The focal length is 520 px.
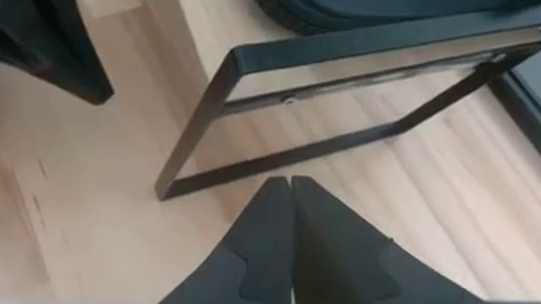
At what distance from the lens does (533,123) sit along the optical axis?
440mm

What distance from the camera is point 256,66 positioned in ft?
0.582

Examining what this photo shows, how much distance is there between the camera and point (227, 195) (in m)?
0.345

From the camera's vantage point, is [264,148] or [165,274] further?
[264,148]

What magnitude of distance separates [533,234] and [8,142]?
14.80 inches

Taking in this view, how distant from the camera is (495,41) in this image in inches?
9.07

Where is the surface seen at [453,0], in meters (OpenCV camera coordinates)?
(0.076, -0.063, 0.216)

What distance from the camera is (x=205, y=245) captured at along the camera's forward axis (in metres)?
0.326

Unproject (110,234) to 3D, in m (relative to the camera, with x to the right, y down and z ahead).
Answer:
(-0.096, 0.048, 0.311)

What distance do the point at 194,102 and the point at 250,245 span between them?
300 mm

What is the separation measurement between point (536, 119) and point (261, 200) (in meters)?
0.411

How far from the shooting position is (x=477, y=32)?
217mm

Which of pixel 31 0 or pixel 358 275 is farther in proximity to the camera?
pixel 31 0

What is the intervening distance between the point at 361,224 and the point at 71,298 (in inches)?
9.87

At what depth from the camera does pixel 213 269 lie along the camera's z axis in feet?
0.223

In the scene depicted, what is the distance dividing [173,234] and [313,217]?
24.9cm

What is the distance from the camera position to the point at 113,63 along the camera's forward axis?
1.180ft

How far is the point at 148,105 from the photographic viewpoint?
0.354 m

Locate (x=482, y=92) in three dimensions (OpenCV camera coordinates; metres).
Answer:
(0.181, -0.052, 0.454)

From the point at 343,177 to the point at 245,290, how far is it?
1.048 ft

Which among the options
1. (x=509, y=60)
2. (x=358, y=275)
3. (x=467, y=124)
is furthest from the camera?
(x=467, y=124)

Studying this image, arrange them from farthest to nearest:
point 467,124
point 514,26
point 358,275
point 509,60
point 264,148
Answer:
point 467,124, point 264,148, point 509,60, point 514,26, point 358,275

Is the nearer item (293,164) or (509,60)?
(509,60)
